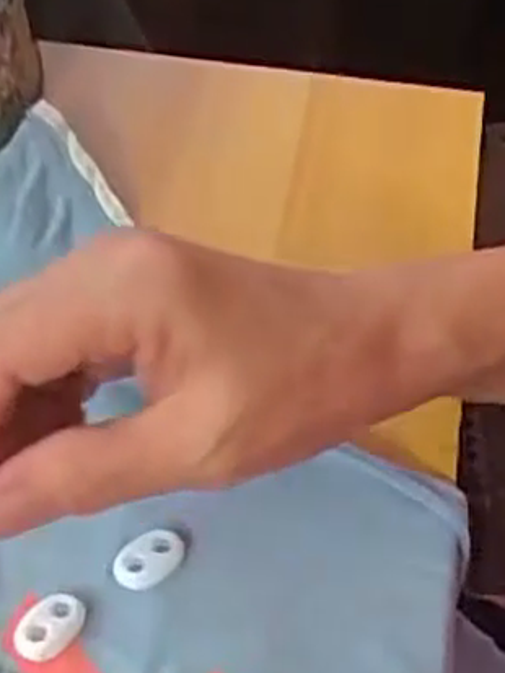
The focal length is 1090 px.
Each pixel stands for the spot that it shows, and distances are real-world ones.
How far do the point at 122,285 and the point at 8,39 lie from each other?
208 millimetres

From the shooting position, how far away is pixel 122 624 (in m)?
0.32

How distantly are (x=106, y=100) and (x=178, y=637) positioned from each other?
0.27 meters

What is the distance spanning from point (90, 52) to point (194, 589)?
265 millimetres

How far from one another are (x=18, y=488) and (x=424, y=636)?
5.15 inches

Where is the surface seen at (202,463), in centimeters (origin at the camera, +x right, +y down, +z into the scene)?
(-1.3, 3.2, 27.6)

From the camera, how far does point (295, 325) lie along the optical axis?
0.28 meters

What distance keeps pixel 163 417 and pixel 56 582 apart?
84mm

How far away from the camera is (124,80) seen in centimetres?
49.1

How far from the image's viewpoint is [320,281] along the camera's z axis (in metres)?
0.31

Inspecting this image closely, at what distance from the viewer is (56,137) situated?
0.43m

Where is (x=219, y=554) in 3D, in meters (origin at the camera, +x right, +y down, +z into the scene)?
(-0.010, 0.067, 0.334)

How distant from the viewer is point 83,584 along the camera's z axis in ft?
1.06

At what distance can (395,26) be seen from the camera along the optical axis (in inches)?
35.67

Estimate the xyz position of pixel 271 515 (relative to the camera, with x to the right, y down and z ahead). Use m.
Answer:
(0.006, 0.057, 0.342)

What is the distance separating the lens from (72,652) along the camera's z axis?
0.31 metres

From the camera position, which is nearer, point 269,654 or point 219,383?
point 219,383

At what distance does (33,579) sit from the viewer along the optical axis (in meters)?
0.33

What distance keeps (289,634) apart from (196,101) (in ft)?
0.85
